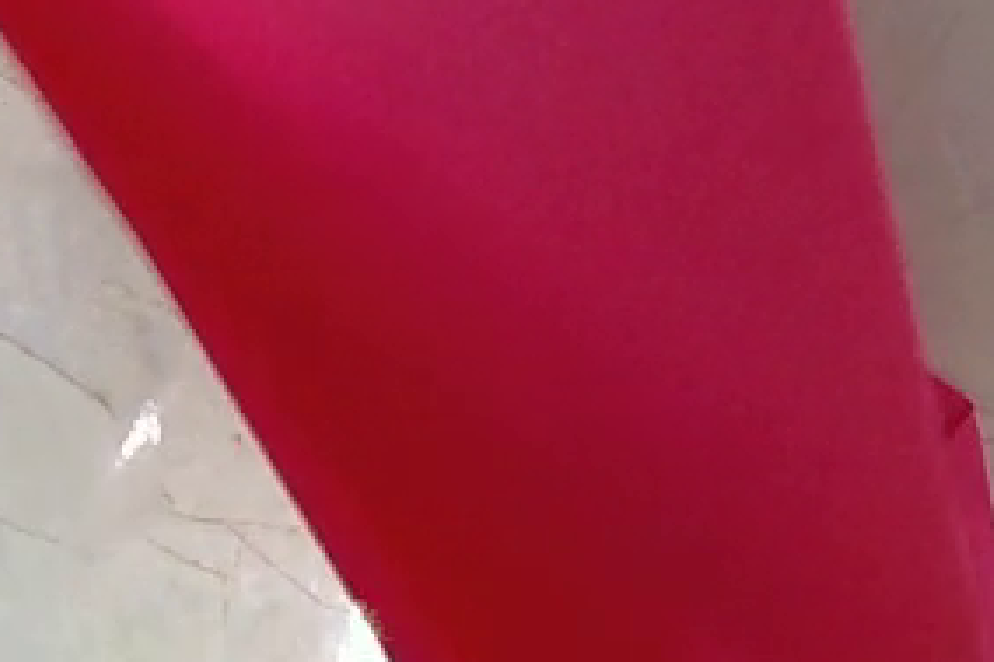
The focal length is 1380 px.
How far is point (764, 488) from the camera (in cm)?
11.7
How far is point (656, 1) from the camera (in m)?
0.11
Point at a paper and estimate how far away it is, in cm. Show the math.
Position in the image: (460, 78)
Edges: (292, 485), (867, 124)
Apparent span = √((867 - 292)² + (485 - 124)²) = 679 px
Physical span ≈ 6.2 cm
Distance = focal length · physical span / apparent span = 1380 · 6.2 / 679 = 12.6 cm
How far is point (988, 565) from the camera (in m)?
0.12
